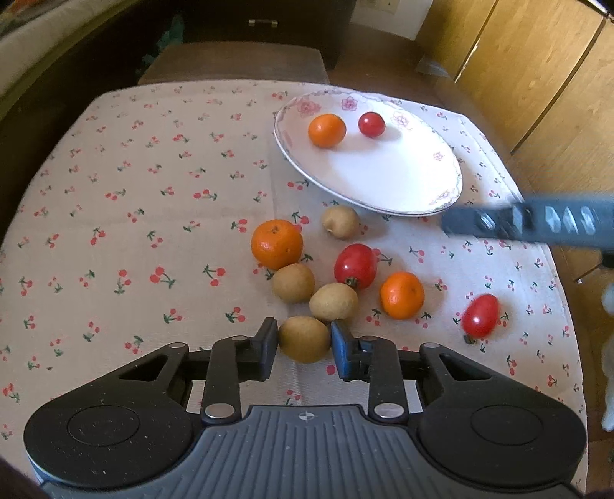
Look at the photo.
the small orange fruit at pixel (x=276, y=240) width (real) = 3.3 cm
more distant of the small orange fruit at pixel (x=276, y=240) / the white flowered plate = The white flowered plate
